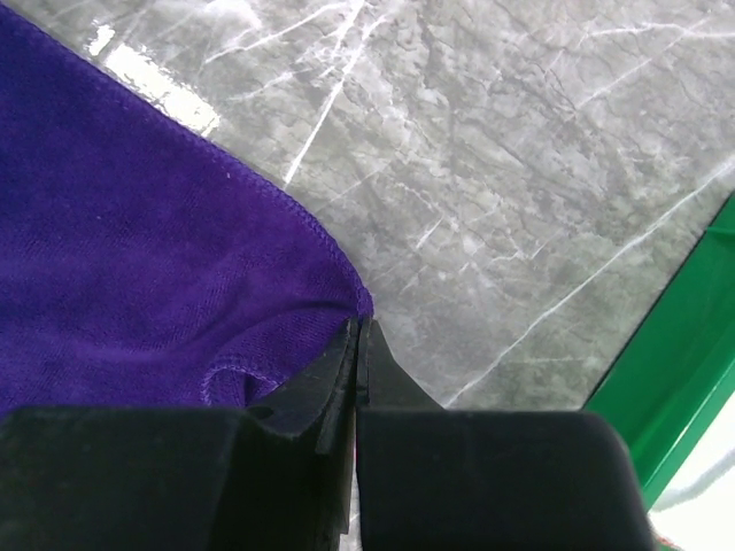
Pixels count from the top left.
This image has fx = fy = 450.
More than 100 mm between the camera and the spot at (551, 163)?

yes

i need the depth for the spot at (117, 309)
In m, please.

0.173 m

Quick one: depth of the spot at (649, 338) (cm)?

23.3 cm

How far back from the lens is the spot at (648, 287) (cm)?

24.1 cm

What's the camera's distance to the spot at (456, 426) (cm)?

3.3 cm

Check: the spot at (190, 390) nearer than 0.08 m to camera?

no

